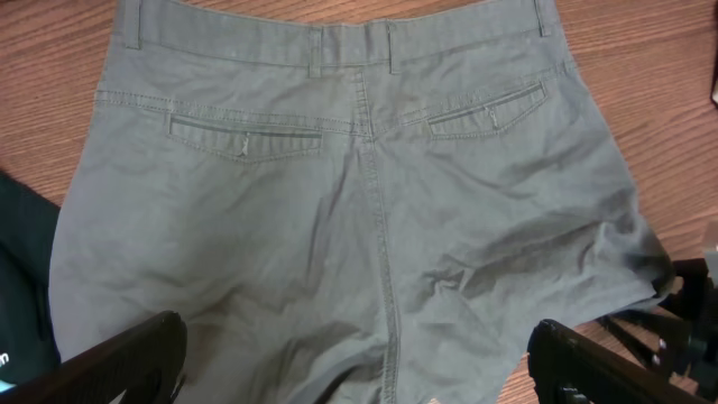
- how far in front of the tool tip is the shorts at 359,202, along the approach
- about 24.1 cm
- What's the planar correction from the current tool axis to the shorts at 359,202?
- left: 0.1 cm, down: 8.0 cm
